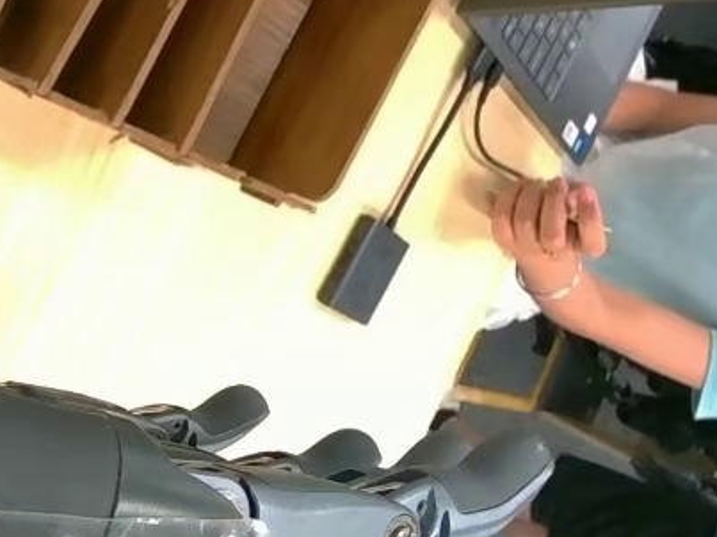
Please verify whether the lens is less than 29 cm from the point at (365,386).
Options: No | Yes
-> No
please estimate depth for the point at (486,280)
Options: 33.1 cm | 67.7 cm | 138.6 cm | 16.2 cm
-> 67.7 cm
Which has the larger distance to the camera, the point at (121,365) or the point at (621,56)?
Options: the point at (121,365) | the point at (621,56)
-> the point at (621,56)
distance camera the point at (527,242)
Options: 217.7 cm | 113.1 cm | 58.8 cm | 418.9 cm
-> 58.8 cm
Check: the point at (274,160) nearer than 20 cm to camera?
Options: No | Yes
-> No
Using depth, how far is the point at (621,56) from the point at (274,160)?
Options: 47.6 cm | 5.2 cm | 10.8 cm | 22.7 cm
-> 47.6 cm
